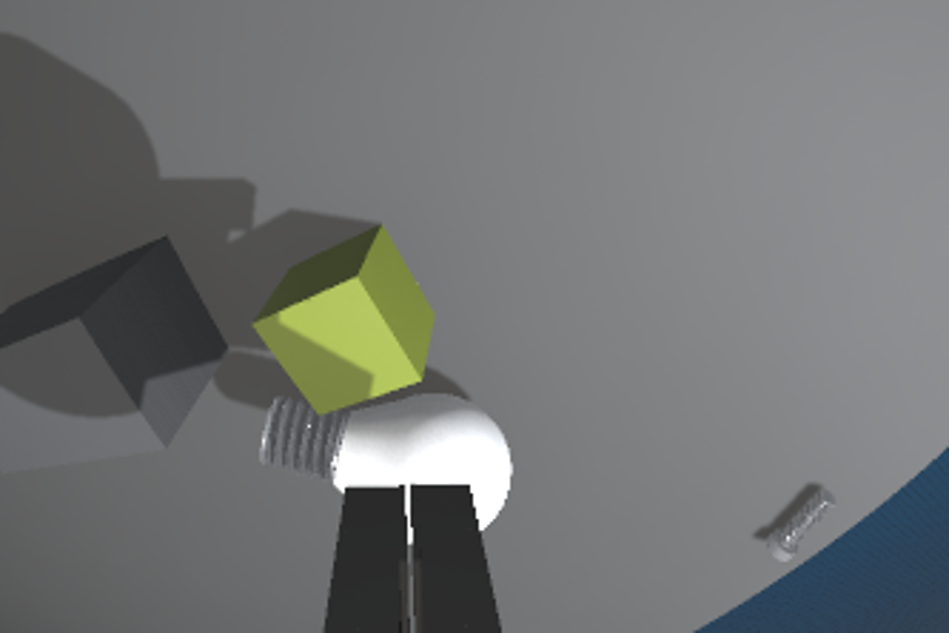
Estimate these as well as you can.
TCP vertical move in camera frame for the cube at column 349, row 323: Up
camera-to-bolt at column 787, row 534 distance: 22.5 cm
gripper-frame in-plane end effector move to the bulb at column 394, row 446: Left: 0.4 cm and up: 0.0 cm
the cube at column 349, row 323 lateral offset from the jaws: Left: 1.5 cm
the cube at column 349, row 323 forward distance from tips along the approach axis: 3.2 cm
sideways alignment to the block at column 89, row 366: Left: 9.3 cm
